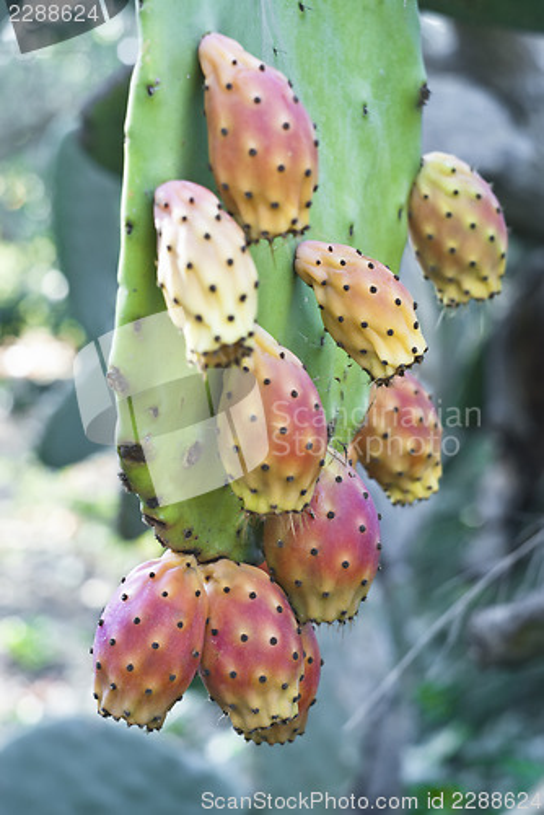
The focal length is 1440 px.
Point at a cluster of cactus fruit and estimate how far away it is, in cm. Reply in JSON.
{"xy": [282, 414], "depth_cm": 51.7}
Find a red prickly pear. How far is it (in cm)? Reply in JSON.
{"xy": [258, 140], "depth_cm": 52.3}
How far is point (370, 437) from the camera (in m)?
0.651
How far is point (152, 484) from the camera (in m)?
0.532
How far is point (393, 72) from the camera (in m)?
0.681
